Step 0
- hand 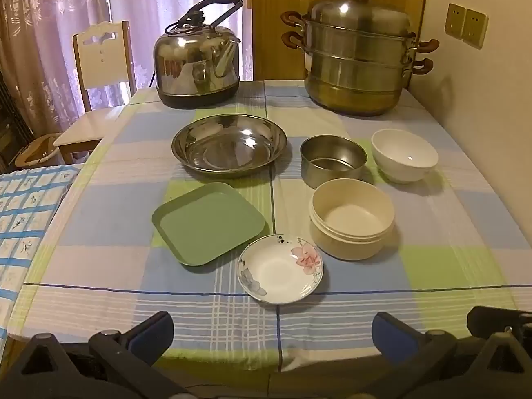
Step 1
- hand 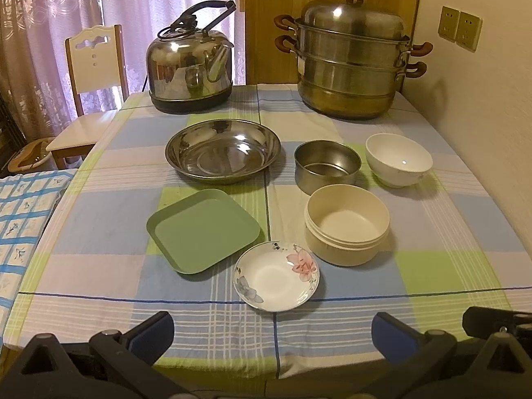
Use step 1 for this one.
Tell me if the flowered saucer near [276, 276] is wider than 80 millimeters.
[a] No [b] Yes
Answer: b
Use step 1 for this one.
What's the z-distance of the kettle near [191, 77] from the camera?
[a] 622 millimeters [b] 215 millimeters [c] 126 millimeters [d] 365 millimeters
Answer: a
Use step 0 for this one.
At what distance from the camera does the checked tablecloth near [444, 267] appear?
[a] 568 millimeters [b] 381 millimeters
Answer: b
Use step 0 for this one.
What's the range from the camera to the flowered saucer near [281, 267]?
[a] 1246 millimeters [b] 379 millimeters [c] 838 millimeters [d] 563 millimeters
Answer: b
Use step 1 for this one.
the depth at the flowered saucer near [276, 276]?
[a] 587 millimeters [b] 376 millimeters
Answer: b
